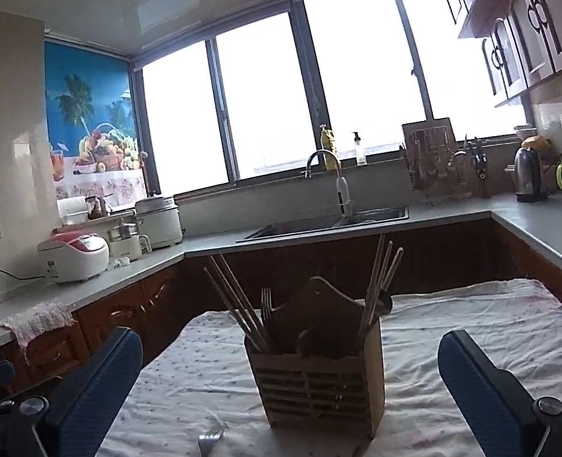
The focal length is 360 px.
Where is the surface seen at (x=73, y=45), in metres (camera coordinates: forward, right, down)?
(1.778, -1.333, -1.165)

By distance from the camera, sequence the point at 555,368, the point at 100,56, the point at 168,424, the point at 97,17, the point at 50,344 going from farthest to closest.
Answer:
the point at 100,56, the point at 97,17, the point at 50,344, the point at 168,424, the point at 555,368

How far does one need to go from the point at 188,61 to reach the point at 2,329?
2.02m

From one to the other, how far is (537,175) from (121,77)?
2.55 metres

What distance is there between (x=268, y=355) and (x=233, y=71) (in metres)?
2.10

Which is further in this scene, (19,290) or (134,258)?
(134,258)

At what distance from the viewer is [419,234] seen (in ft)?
4.23

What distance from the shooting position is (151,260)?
1577 millimetres

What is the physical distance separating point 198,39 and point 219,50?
0.18 meters

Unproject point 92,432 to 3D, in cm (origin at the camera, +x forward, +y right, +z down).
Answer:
(7.3, -5.0, 5.4)

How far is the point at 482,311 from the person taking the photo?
1.811 feet

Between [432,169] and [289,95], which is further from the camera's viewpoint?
[289,95]

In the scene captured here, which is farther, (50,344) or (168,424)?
(50,344)

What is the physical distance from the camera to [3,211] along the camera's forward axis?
1268 mm

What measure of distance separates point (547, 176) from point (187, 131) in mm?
2122

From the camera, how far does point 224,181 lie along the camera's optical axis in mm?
2264

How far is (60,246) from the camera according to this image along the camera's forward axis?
50.42 inches

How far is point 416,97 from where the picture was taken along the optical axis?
177.7cm

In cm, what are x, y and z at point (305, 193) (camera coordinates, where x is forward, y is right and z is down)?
(200.2, 14.0, -19.9)

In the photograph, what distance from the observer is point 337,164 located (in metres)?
1.84

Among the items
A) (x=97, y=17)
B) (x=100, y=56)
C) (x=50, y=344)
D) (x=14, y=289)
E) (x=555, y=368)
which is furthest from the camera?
(x=100, y=56)

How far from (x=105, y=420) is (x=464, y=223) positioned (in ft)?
4.48

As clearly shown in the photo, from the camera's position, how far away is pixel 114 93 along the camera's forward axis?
2.13 metres
